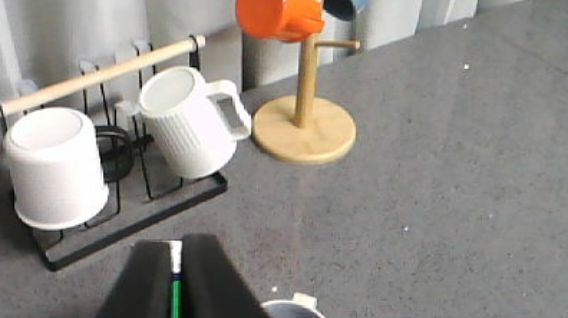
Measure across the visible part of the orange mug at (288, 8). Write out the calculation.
Physical size ~ 9.0 cm
Edge pixels: (235, 8), (320, 8)
Size in the image = 320 - 235 = 85 px
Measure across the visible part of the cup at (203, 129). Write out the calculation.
Physical size ~ 12.0 cm
Edge pixels: (172, 67), (221, 166)
Size in the image = sqrt((221 - 172)**2 + (166 - 67)**2) = 110 px
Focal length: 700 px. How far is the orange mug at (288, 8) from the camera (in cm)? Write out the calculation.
Depth = focal length * physical size / size in the image = 700 * 9.0 / 85 = 74.1 cm
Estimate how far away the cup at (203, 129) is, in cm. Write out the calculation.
Depth = focal length * physical size / size in the image = 700 * 12.0 / 110 = 76.4 cm
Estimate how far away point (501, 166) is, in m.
0.822
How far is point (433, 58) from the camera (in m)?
1.005
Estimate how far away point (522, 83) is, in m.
0.942
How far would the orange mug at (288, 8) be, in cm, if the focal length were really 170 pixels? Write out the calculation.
Depth = focal length * physical size / size in the image = 170 * 9.0 / 85 = 18.0 cm
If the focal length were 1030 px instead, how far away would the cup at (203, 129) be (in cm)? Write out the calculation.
Depth = focal length * physical size / size in the image = 1030 * 12.0 / 110 = 112.4 cm
